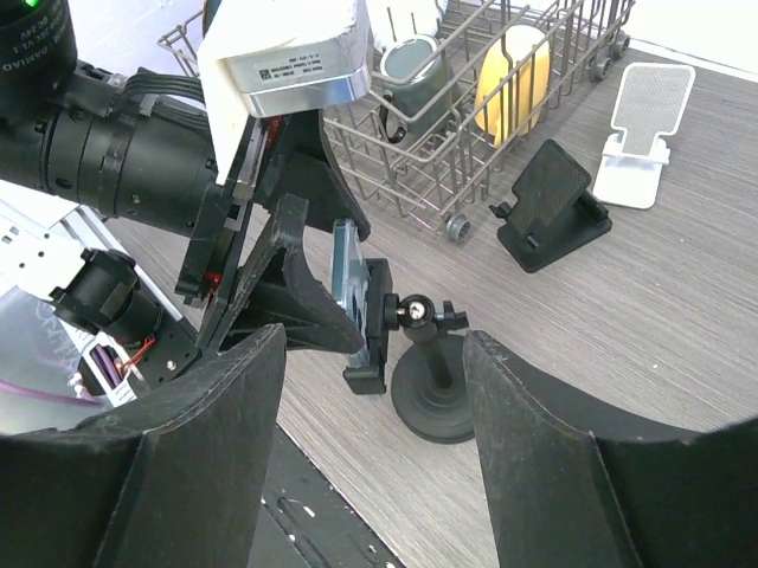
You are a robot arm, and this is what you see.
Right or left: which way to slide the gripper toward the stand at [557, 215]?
right
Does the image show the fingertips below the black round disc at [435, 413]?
no
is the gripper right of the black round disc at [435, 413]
no
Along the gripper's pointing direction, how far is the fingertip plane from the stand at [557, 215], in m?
0.261 m
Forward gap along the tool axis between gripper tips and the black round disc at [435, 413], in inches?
4.4 in
